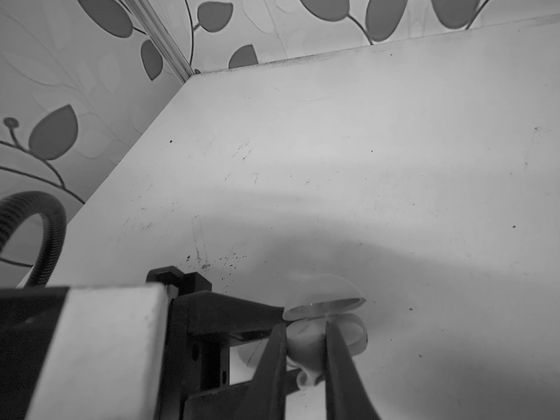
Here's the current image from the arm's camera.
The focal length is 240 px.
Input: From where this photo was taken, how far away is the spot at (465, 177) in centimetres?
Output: 22.8 centimeters
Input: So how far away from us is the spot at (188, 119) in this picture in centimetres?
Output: 52.8 centimeters
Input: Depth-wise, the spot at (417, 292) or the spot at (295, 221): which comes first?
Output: the spot at (417, 292)
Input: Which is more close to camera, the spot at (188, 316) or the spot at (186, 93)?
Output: the spot at (188, 316)
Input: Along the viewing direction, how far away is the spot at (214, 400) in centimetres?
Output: 11.4 centimeters
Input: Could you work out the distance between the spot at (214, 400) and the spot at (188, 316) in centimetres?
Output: 3.9 centimeters
